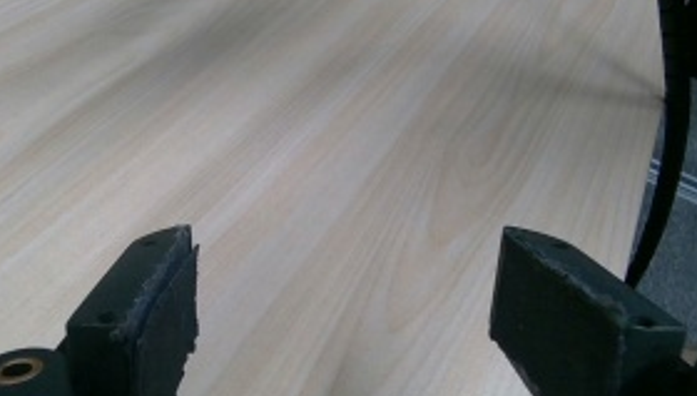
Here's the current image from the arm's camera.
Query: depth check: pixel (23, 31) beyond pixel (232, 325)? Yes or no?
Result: yes
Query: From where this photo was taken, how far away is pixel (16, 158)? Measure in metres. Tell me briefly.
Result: I'd estimate 0.198 m.
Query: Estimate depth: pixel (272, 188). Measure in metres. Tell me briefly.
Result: It's 0.213 m away.
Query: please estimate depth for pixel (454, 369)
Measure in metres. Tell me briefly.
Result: I'd estimate 0.176 m.
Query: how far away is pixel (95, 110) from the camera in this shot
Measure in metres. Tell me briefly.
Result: 0.222 m, roughly.
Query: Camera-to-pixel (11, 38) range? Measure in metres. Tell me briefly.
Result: I'd say 0.242 m.
